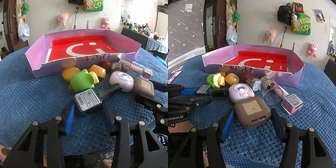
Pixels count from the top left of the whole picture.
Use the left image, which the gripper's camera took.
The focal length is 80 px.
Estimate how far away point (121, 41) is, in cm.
27.8
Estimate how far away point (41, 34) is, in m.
1.01
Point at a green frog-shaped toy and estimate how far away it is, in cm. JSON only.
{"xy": [83, 81], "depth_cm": 12.6}
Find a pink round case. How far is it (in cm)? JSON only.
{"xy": [122, 80], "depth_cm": 14.0}
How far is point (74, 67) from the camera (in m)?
0.17
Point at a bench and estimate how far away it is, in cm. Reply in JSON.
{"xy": [24, 96], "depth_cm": 12.9}
